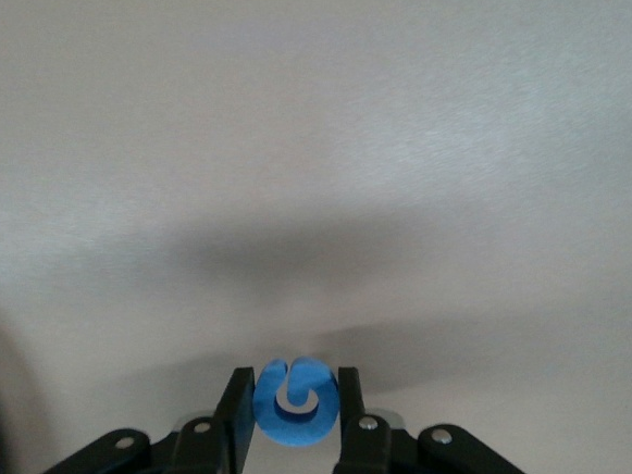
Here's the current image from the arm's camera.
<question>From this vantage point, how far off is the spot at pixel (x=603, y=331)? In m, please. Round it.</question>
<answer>0.17 m</answer>
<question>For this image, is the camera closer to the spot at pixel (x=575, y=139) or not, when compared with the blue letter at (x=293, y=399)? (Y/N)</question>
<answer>N</answer>
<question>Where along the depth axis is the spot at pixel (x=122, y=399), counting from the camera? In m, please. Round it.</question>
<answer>0.20 m</answer>
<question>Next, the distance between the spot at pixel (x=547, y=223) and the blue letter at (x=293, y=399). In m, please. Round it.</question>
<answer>0.12 m</answer>
